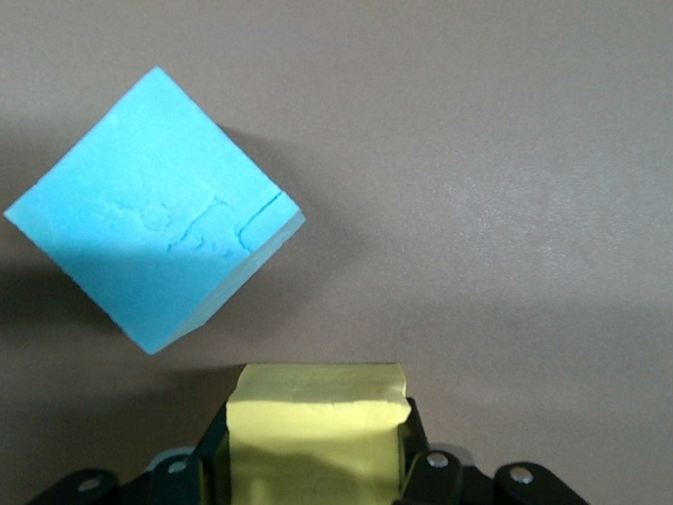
estimated 3D distance, the yellow block near 317,429 to the point at 340,334: 7 cm.
distance from the loose light blue block near 153,241 to the point at 282,74: 10 cm.
d(the point at 63,6, the point at 272,287): 14 cm.
